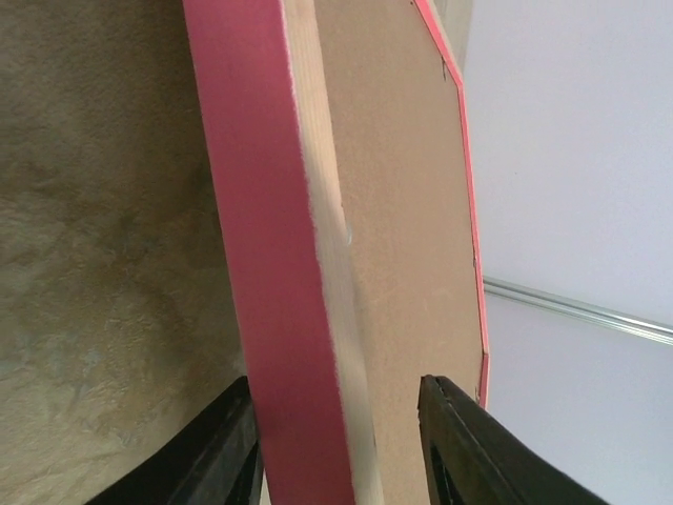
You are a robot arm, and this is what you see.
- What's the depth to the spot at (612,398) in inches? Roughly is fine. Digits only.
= 31
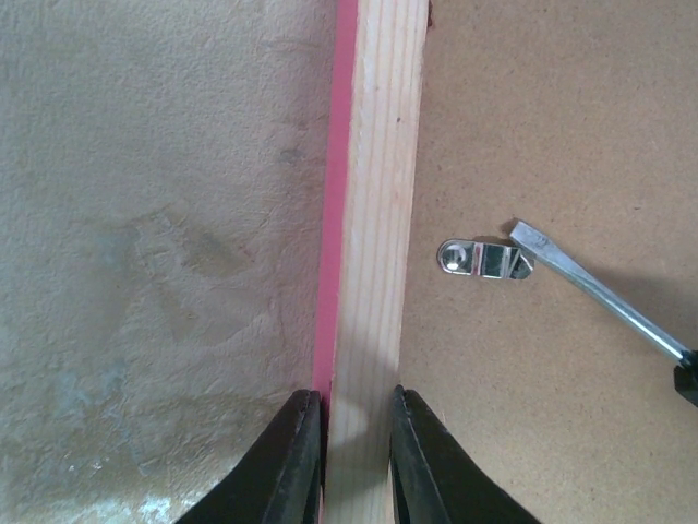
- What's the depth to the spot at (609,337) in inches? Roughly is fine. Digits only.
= 5
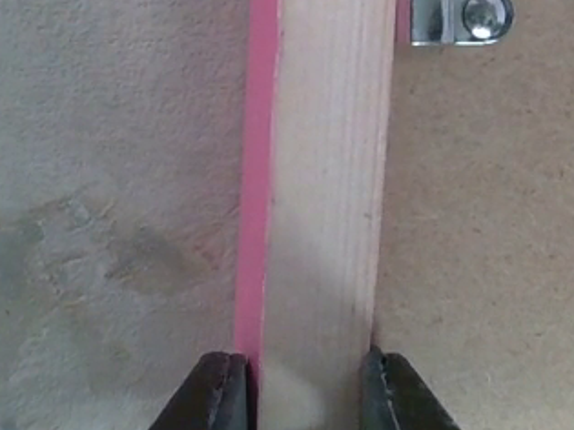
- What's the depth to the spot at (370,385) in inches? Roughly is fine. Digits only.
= 3
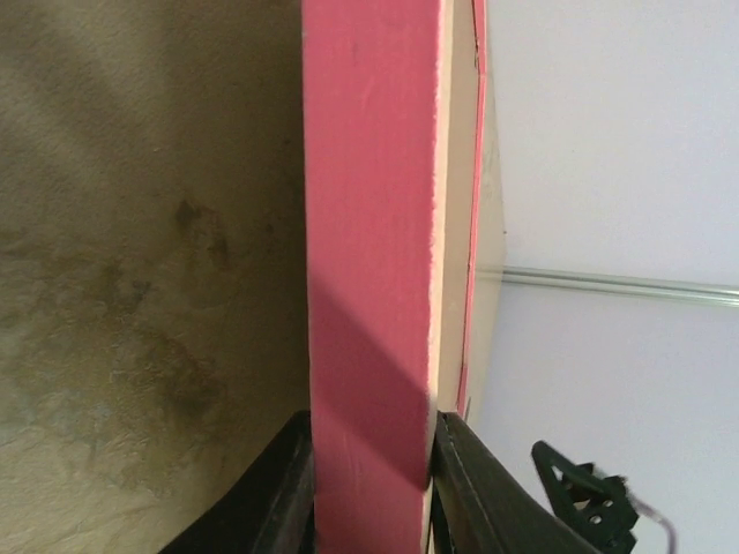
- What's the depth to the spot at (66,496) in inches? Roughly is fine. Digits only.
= 4
